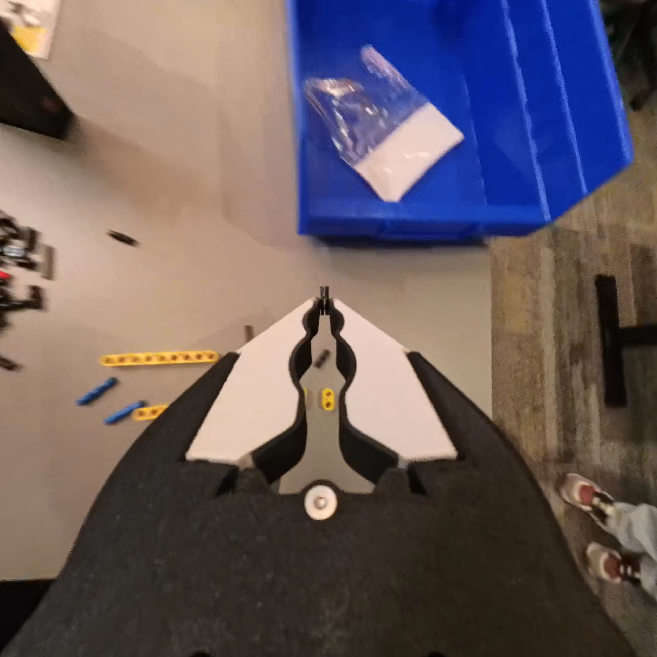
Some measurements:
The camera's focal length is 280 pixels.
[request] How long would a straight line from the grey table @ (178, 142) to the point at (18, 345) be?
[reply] 18.5 centimetres
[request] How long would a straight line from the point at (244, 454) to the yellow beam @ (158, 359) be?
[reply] 15.9 centimetres
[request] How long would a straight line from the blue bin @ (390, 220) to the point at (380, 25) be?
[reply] 24.4 centimetres
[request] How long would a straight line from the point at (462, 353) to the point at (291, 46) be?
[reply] 24.0 centimetres
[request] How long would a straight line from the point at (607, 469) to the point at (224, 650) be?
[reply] 164.4 centimetres
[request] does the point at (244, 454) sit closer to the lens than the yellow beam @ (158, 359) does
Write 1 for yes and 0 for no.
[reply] 1
